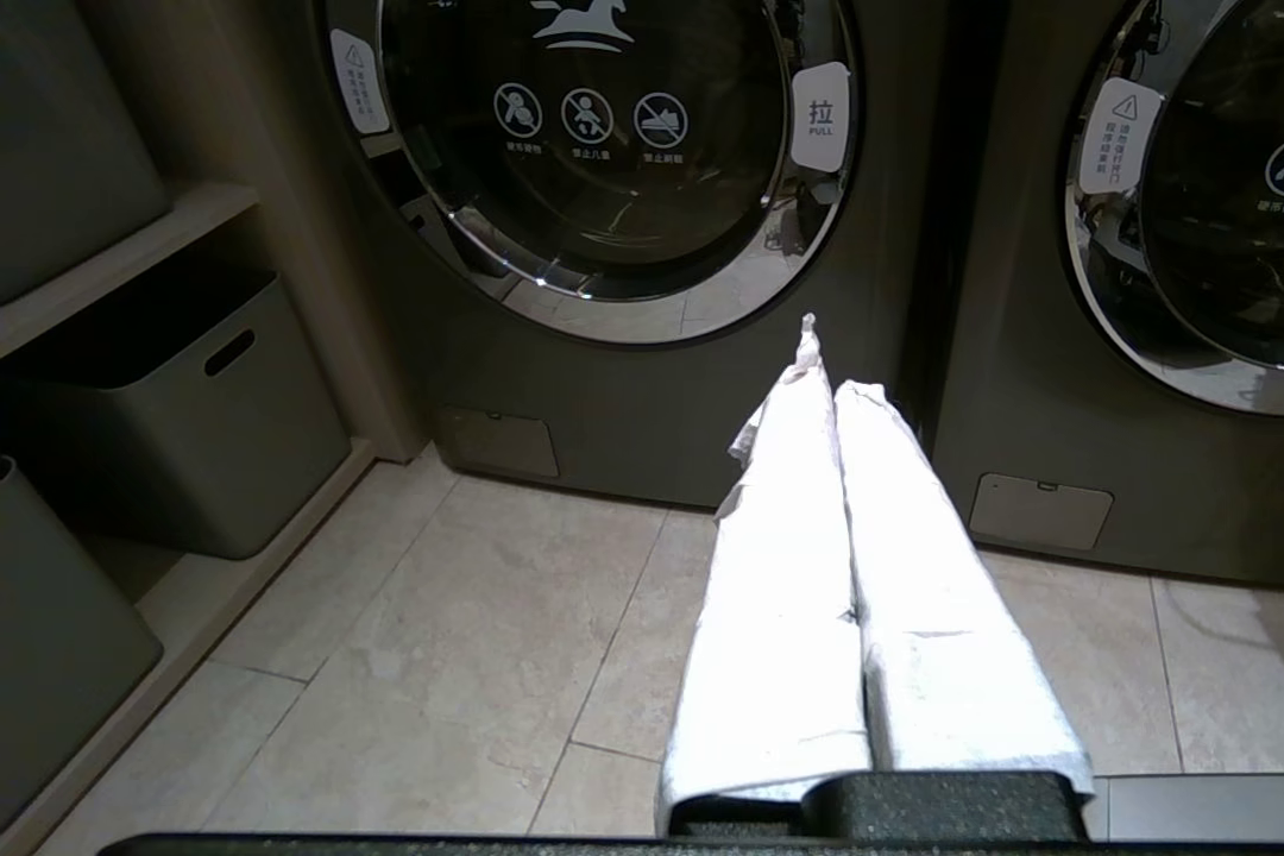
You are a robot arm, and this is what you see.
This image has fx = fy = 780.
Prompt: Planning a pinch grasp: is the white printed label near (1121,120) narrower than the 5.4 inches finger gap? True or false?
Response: True.

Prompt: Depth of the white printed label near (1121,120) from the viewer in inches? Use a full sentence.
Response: From where the picture was taken, the white printed label near (1121,120) is about 26.7 inches away.

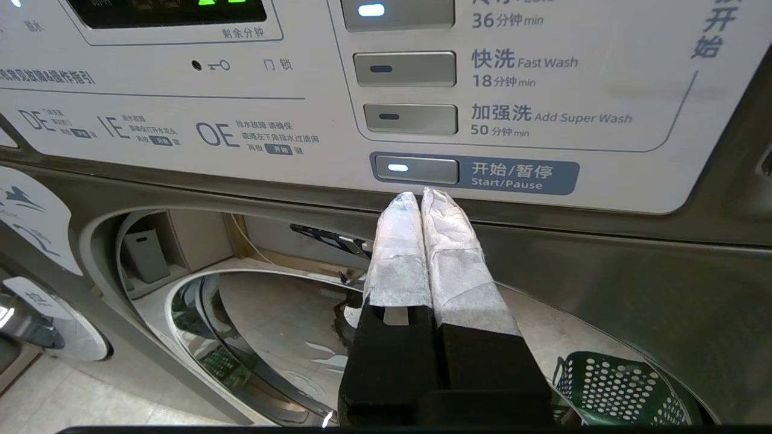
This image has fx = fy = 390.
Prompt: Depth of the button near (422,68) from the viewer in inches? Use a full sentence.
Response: From where the picture was taken, the button near (422,68) is about 4.4 inches away.

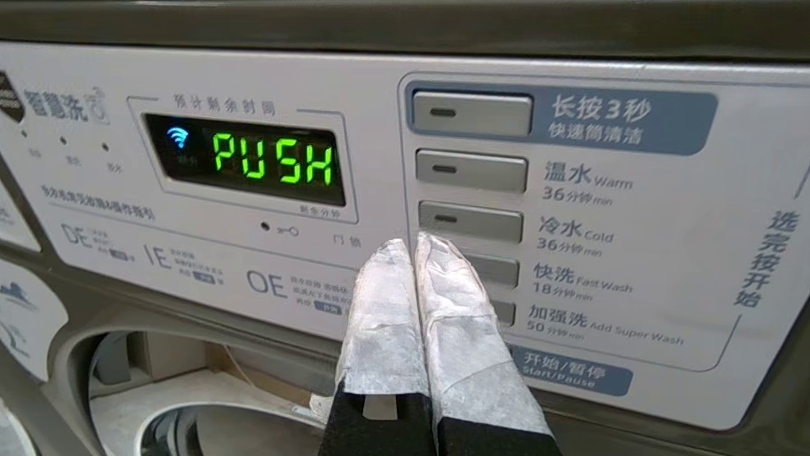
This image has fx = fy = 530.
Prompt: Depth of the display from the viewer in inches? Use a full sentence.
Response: From where the picture was taken, the display is about 6.9 inches away.

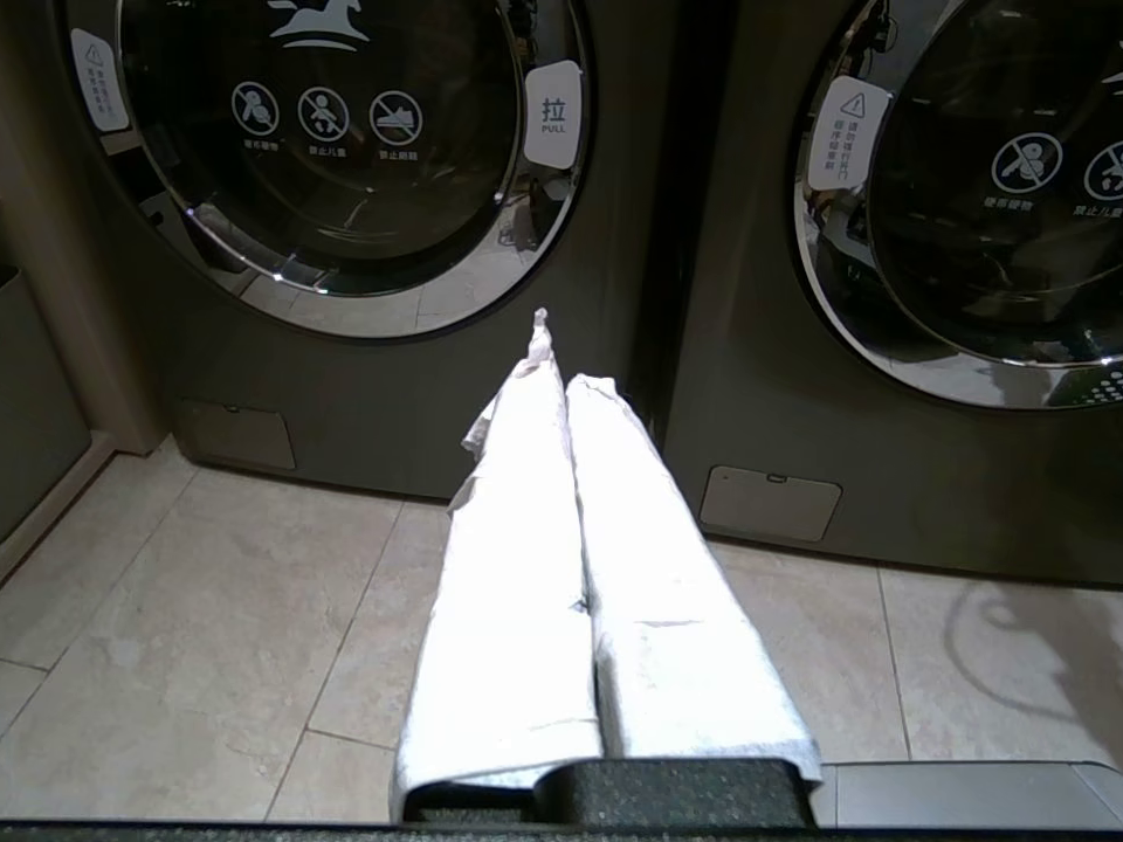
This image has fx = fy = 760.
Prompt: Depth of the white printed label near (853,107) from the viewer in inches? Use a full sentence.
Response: From where the picture was taken, the white printed label near (853,107) is about 26.5 inches away.

